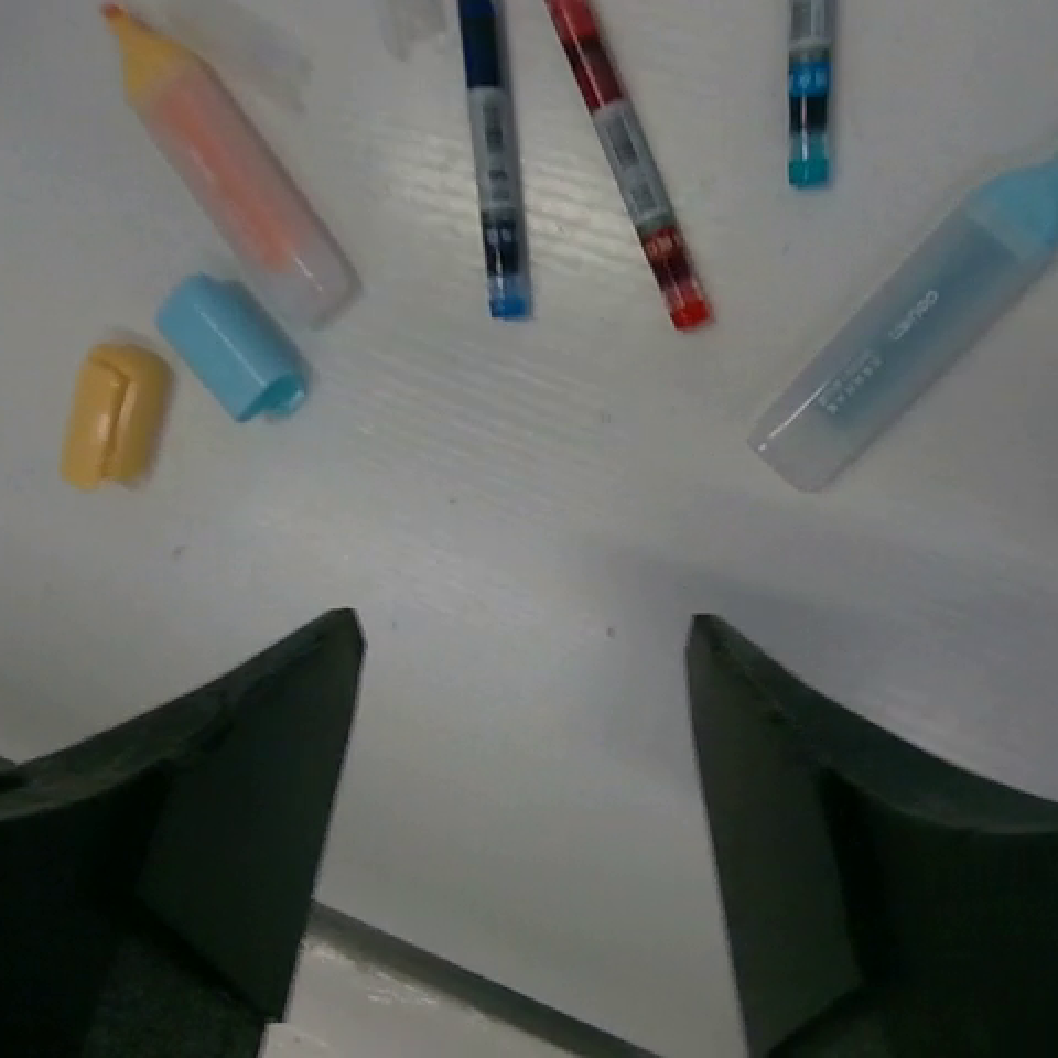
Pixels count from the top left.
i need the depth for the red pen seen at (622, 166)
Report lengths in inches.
It's 8.5 in away.
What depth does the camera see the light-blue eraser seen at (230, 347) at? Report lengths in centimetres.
I'd estimate 24.4 cm.
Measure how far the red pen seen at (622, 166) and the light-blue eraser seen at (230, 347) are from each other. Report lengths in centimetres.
Close to 11.9 cm.
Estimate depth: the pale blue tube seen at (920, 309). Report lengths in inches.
8.0 in, roughly.
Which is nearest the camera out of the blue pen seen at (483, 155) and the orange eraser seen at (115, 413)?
The blue pen is closer to the camera.
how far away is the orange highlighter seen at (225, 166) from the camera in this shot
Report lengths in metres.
Depth: 0.238 m.
